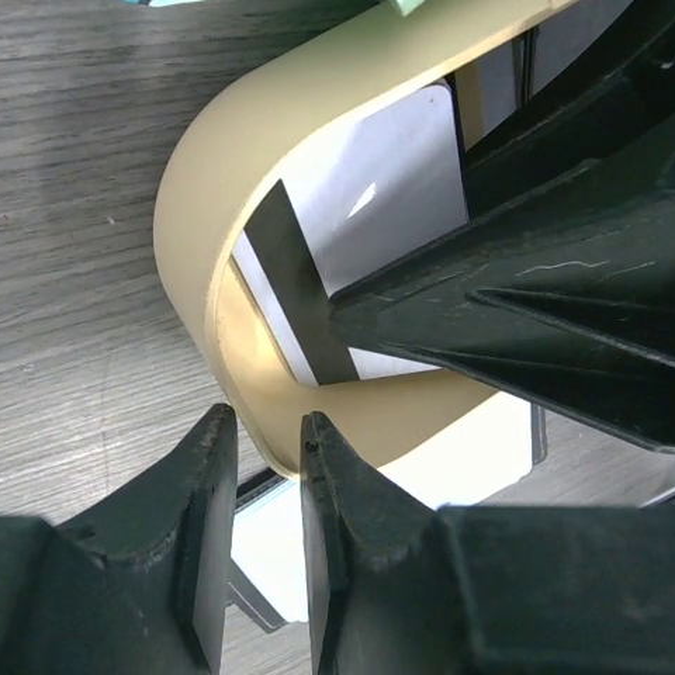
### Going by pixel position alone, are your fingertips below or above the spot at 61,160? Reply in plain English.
In the picture, the fingertips are below the spot at 61,160.

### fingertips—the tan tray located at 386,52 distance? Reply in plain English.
About 0.084 metres from the tan tray located at 386,52.

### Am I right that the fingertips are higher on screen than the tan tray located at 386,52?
No.

